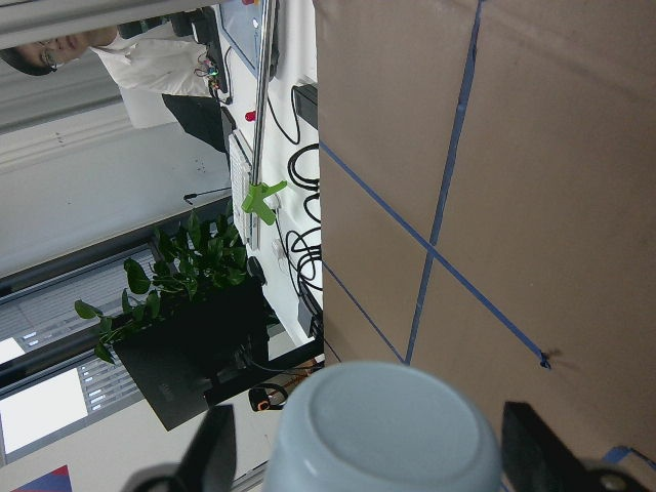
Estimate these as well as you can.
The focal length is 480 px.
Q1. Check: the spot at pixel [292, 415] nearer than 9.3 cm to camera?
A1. no

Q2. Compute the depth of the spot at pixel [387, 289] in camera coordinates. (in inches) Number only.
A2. 25.2

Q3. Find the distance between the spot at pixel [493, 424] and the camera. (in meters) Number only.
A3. 0.535

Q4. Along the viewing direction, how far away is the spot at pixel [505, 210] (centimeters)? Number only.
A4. 39.0

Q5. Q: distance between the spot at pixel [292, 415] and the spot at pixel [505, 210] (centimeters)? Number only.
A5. 31.6

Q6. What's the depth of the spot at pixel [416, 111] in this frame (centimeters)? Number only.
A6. 44.2

